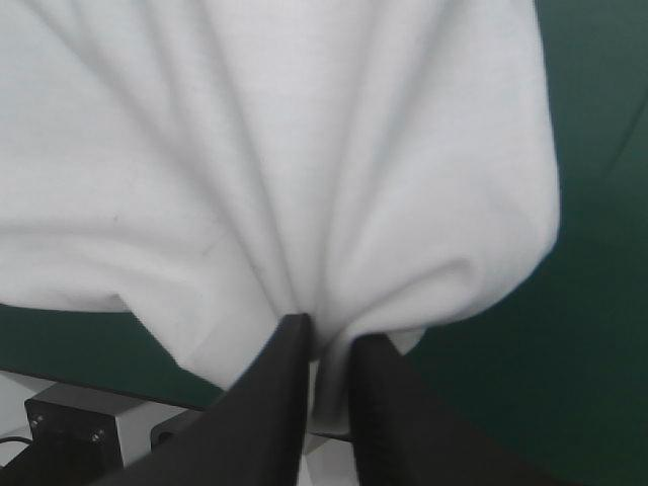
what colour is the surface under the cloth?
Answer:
It's dark green.
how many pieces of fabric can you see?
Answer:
I can see one piece of fabric.
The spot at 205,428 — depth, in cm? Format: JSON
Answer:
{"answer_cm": 7.2}
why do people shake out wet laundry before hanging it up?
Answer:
It loosens creases so the clothes dry with fewer wrinkles.
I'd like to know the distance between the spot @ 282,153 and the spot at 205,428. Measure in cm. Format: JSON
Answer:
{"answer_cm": 7.7}
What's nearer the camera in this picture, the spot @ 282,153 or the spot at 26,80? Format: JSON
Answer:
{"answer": "spot @ 282,153"}
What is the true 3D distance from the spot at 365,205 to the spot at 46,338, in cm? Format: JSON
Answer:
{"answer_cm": 18.0}
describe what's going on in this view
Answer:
A piece of white fabric is bunched into folds where two dark, blurry gripper fingers meet at the bottom of the frame. Behind it is a dark green surface, and some black equipment shows in the lower left corner.
